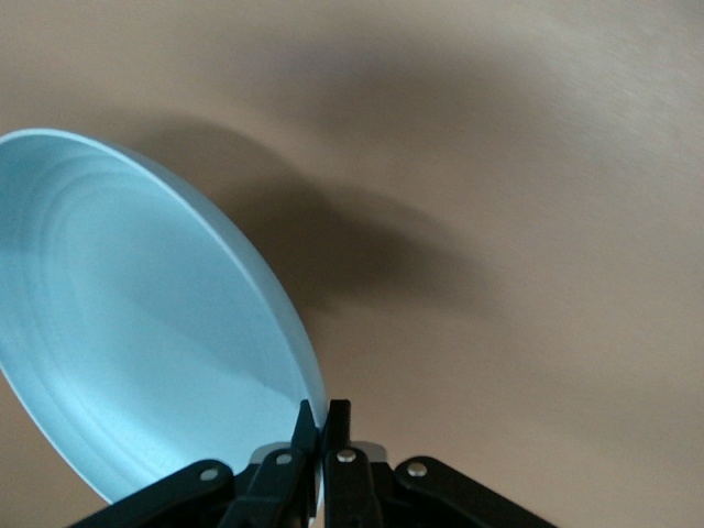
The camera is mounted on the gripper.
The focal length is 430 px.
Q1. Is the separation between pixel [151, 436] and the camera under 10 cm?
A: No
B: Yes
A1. A

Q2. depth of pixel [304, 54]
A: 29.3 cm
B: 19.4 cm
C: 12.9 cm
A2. B

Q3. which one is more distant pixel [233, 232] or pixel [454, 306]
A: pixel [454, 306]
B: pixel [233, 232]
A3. A

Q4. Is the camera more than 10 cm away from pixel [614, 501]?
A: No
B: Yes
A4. B

